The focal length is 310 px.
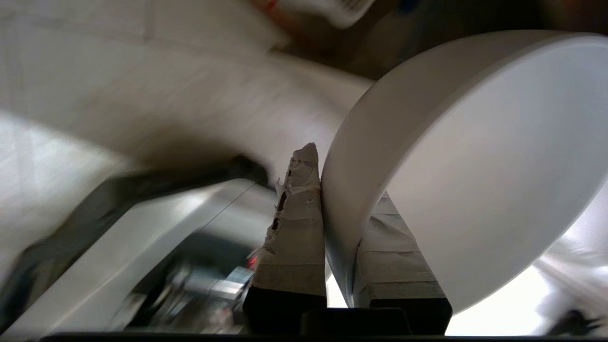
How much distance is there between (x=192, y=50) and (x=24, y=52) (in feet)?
0.813

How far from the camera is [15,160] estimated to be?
20.74 inches

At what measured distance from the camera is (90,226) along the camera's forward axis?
414mm

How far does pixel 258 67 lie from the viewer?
64.9 centimetres

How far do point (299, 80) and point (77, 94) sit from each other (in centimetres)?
42.4

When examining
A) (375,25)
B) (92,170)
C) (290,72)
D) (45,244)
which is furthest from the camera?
(290,72)

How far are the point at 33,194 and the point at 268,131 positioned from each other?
46.1 cm

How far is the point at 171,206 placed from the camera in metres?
0.431

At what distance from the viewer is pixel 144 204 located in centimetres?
42.1

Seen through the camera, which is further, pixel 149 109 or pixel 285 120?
pixel 285 120

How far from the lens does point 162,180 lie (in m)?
0.451

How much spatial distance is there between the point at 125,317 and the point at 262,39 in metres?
0.566

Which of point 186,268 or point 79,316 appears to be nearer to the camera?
point 79,316

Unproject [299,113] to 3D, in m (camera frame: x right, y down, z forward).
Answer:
(-0.009, -0.149, 0.741)

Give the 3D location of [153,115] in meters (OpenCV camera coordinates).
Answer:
(-0.289, -0.116, 0.593)

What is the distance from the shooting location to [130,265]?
17.00 inches

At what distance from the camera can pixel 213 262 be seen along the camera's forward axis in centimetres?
50.6

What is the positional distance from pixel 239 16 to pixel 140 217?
40.7 centimetres

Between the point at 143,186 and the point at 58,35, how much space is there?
0.284 meters

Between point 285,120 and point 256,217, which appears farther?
point 285,120

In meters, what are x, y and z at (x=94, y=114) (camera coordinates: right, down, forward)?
(-0.372, -0.109, 0.548)

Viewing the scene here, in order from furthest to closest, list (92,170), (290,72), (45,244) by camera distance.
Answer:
1. (290,72)
2. (92,170)
3. (45,244)

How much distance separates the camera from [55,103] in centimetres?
51.7
